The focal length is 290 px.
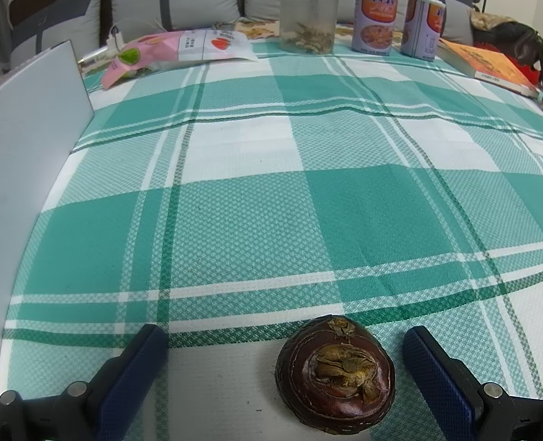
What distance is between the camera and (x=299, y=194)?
0.525 feet

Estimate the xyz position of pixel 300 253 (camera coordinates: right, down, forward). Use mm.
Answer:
(14, 15, 134)

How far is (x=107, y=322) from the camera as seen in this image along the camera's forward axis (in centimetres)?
11.2

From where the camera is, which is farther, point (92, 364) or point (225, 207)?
point (225, 207)

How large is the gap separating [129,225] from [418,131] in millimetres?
226

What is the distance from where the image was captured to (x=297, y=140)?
0.646 ft

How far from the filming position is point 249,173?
174mm

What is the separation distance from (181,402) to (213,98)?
250 millimetres

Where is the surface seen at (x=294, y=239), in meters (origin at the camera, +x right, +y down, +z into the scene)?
(0.011, 0.009, 0.139)

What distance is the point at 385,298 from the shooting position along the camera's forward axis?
0.115 m

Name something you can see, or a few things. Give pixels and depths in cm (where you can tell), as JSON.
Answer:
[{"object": "clear jar", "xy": [309, 17]}, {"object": "book", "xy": [490, 63], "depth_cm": 37.2}, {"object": "snack bag", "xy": [175, 48], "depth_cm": 31.3}, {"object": "dark brown mangosteen", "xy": [335, 377], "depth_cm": 7.7}]

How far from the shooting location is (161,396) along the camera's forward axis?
3.59 inches

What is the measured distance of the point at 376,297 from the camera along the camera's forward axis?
116mm

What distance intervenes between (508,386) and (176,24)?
4.219 ft

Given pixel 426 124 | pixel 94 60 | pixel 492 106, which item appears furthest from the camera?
pixel 94 60

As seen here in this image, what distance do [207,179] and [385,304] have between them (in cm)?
12.3

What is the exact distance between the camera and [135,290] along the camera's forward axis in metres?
0.124

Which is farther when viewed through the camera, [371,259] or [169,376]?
[371,259]
